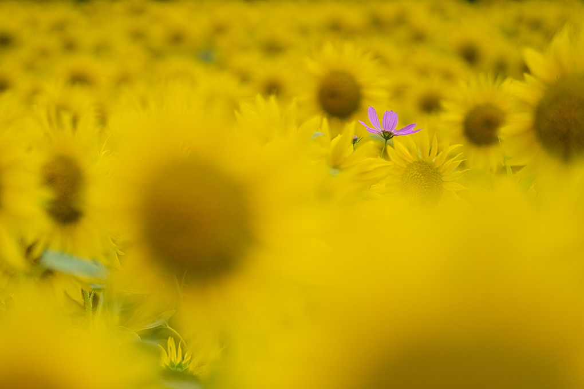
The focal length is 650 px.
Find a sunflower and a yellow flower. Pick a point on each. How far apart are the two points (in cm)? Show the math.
Sunflower: at (210, 216), depth ≈ 48.5 cm
Yellow flower: at (73, 188), depth ≈ 70.2 cm
Difference across the image ≈ 17.8 cm
Depth difference = 70.2 - 48.5 = 21.7 cm
Distance = sqrt(difference across the image^2 + depth difference^2) = sqrt(17.8^2 + 21.7^2) = 28.1 cm
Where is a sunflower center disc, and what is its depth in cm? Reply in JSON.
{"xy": [195, 219], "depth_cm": 48.6}
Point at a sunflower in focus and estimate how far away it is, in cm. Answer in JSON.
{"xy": [478, 120], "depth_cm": 125.4}
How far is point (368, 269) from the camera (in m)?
0.351
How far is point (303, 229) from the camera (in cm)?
46.7
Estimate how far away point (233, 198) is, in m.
0.489
